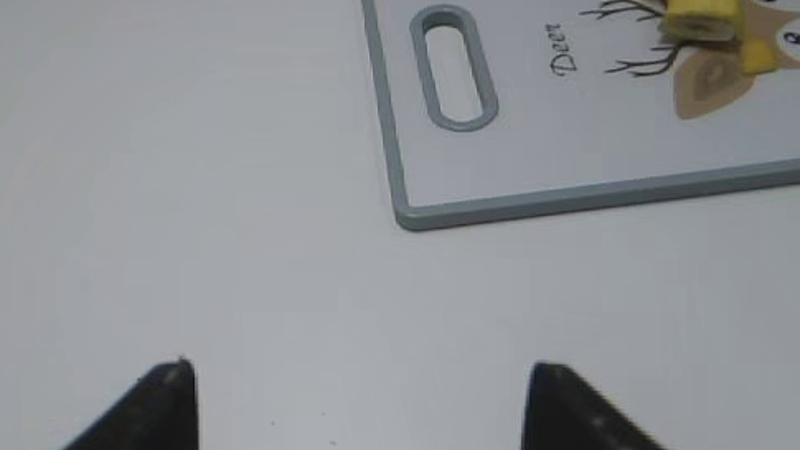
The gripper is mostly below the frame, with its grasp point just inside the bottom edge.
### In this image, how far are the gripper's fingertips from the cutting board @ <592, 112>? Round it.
About 37 centimeters.

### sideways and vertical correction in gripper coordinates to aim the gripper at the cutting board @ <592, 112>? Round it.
Right: 14 centimeters and down: 4 centimeters.

